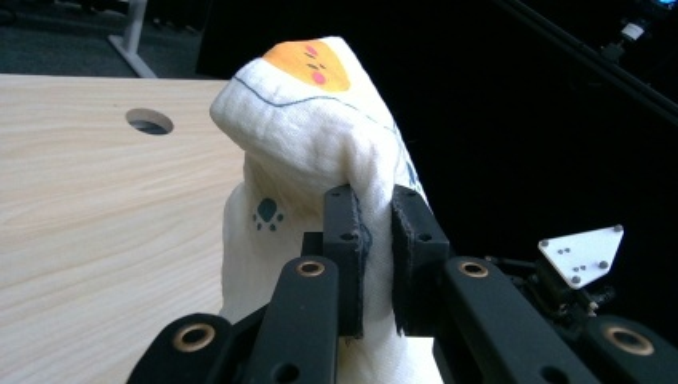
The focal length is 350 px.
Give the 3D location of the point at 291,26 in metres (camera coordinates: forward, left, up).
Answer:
(1.516, 0.208, 0.727)

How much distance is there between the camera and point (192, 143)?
1.340ft

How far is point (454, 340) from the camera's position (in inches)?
2.79

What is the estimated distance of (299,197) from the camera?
129mm

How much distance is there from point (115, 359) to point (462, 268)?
0.242m

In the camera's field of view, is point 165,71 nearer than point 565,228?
No

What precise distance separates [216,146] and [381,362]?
0.385 meters

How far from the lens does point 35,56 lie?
1390mm

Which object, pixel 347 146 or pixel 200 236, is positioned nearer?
pixel 347 146

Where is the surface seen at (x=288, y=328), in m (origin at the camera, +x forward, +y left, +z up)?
(0.055, 0.008, -0.022)

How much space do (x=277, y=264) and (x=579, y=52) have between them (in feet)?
3.919

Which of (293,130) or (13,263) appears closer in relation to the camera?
(293,130)

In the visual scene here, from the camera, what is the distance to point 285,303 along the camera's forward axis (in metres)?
0.061

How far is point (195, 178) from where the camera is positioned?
1.213ft

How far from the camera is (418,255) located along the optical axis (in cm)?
7.7

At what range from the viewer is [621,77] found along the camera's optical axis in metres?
0.957

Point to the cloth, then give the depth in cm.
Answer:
[296, 103], 11.3 cm

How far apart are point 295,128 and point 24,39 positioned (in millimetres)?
1944
